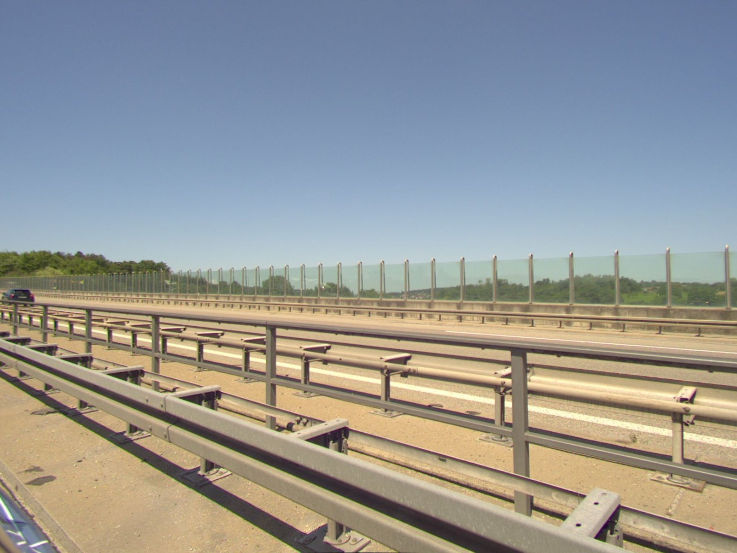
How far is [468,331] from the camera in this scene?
70.3 feet

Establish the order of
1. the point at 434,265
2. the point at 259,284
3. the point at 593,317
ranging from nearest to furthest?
1. the point at 593,317
2. the point at 434,265
3. the point at 259,284

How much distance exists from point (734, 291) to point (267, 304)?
2855 centimetres

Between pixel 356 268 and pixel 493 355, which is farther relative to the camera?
pixel 356 268

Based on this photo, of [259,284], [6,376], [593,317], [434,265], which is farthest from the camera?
[259,284]

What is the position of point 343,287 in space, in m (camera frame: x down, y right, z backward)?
(0.76, -1.79, -32.46)

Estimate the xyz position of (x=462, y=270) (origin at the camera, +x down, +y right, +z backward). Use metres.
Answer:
(-0.32, 5.37, -26.21)

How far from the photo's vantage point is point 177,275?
48.6 meters

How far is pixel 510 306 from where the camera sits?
24.2 m

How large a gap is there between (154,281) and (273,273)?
873 inches

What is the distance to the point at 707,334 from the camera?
61.1ft

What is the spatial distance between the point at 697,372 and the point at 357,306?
23.3m

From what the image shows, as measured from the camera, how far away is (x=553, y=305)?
22.8m

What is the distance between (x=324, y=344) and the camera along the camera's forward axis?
13714 mm

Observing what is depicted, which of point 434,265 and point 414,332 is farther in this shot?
point 434,265

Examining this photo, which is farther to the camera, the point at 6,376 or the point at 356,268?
the point at 356,268

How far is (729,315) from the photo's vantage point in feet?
59.7

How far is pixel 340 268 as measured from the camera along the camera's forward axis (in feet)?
108

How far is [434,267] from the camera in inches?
1092

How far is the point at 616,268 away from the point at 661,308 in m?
2.40

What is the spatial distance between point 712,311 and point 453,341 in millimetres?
11409

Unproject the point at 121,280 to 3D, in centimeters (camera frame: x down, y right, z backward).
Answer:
(55, -3207, -5938)

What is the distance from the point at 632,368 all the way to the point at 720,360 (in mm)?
3509
